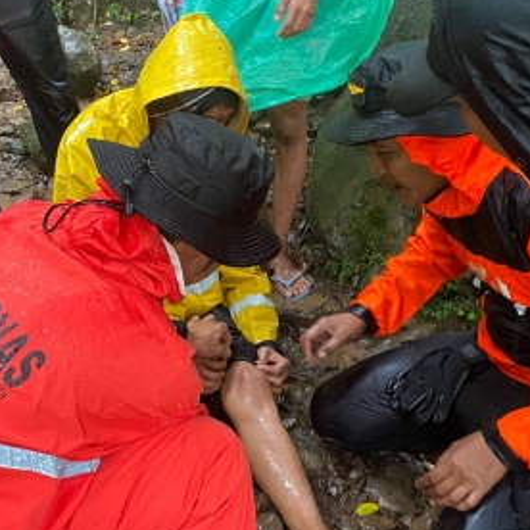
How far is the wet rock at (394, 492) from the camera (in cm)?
309.0
